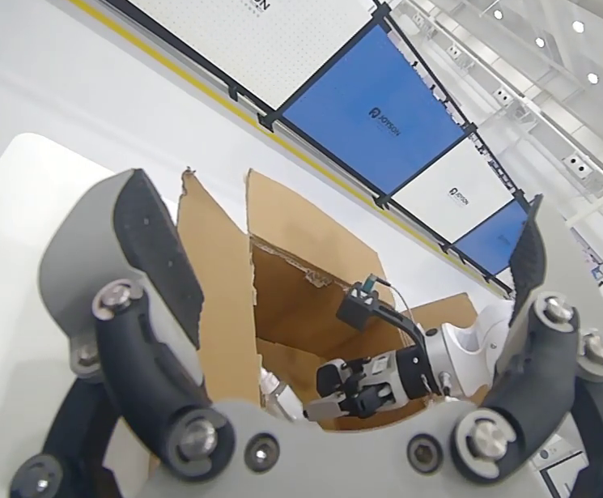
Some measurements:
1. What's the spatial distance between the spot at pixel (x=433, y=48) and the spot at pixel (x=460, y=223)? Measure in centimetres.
413.1 centimetres
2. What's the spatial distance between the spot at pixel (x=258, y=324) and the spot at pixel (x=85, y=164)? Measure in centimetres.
33.8 centimetres
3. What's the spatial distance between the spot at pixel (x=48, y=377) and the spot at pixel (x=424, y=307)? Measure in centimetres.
49.7 centimetres
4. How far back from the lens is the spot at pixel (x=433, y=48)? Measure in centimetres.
638.3 centimetres
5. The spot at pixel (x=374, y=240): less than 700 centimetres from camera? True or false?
true
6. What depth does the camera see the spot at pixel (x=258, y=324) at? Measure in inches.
24.1 inches
